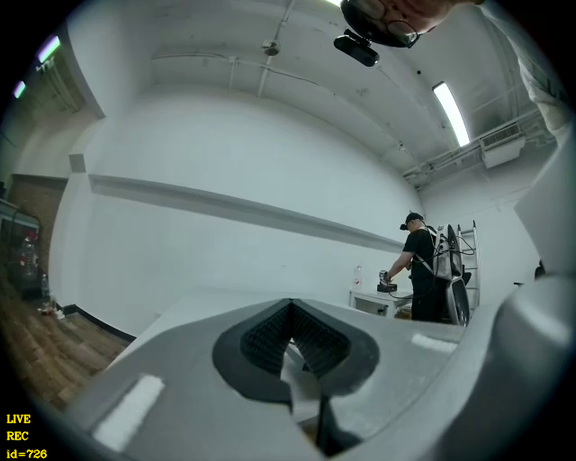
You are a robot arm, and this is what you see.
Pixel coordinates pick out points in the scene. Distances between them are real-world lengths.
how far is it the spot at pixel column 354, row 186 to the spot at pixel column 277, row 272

1.33 m.

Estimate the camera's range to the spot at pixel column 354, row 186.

1.52 m.

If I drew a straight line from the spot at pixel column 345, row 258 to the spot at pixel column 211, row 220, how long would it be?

1.40 m.

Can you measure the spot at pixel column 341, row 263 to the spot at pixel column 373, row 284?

0.67 m.

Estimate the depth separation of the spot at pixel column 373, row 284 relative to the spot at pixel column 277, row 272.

0.40 m.

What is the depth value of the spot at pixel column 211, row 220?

1.03 m.

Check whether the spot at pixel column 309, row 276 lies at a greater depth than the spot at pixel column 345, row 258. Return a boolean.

False

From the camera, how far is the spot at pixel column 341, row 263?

1.42 m.

